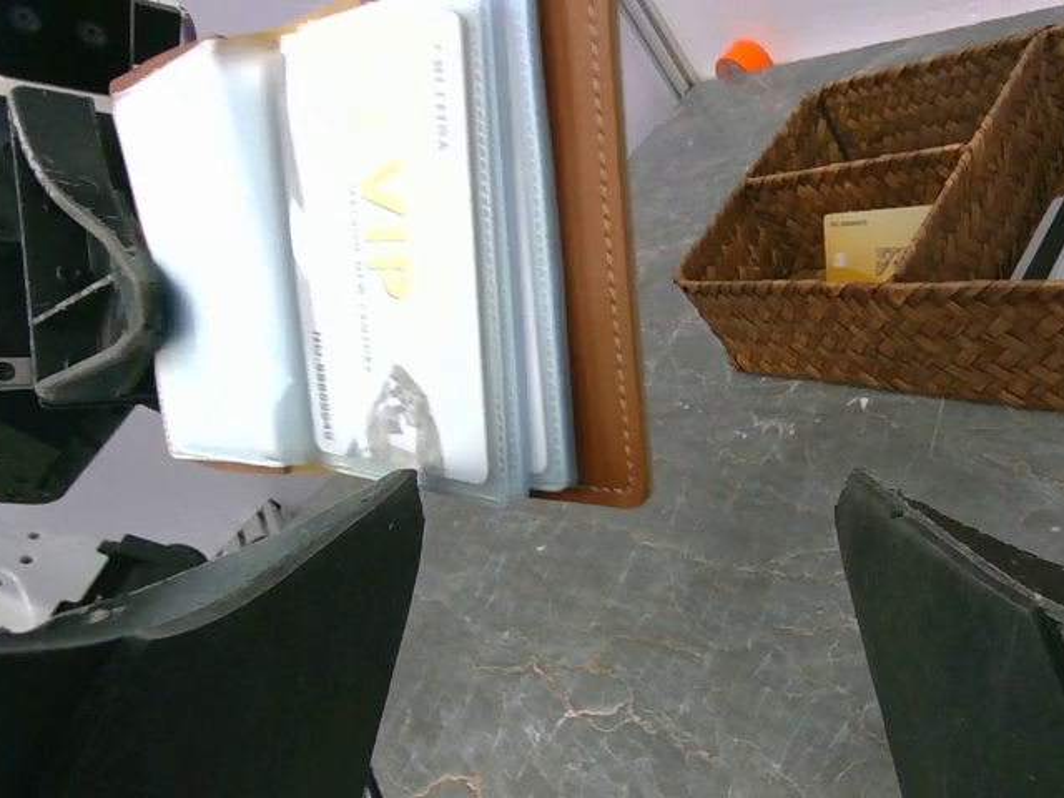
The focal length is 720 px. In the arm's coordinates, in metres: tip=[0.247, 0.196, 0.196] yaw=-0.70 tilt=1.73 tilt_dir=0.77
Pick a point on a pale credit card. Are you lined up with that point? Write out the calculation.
Pale credit card: at (373, 62)
Where the gripper would land, going straight down: (628, 482)
Error right in the picture ≈ 0.000 m
Error up in the picture ≈ 0.039 m
Picture right, in the arm's axes = (cos(yaw), sin(yaw)) = (cos(-0.70), sin(-0.70)) = (0.765, -0.644)
Picture up, in the arm's axes = (-sin(yaw), cos(yaw)) = (0.644, 0.765)
Move = error right × picture right + error up × picture up = 0.000 × (0.765, -0.644) + 0.039 × (0.644, 0.765) = (0.025, 0.030) m
Goal = tip + move = (0.247, 0.196) + (0.025, 0.030) = (0.272, 0.226) m
Length of the move = √(0.025² + 0.030²) = 0.039 m
Lined up (within 0.02 m)? 0.039 ≥ 0.02, so no
